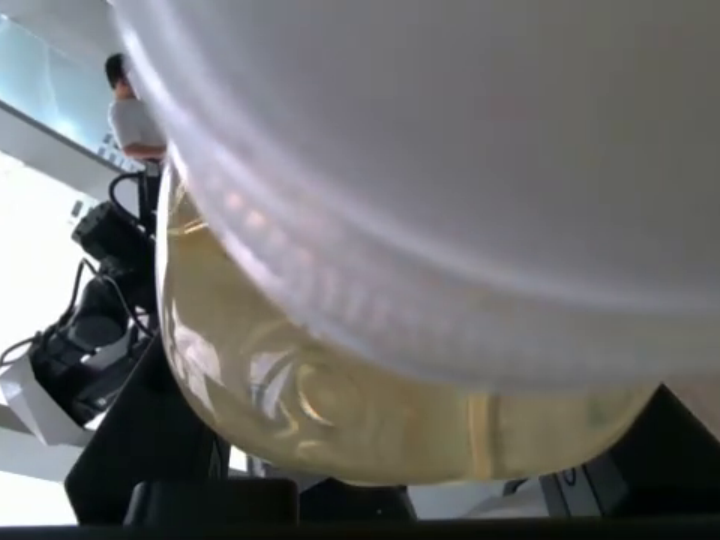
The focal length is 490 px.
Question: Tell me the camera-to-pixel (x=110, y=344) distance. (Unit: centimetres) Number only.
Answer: 56.5

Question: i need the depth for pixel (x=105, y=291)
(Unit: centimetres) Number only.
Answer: 54.0

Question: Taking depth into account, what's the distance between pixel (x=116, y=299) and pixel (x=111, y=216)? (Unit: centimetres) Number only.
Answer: 9.5

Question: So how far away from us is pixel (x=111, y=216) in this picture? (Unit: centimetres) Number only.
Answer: 52.7

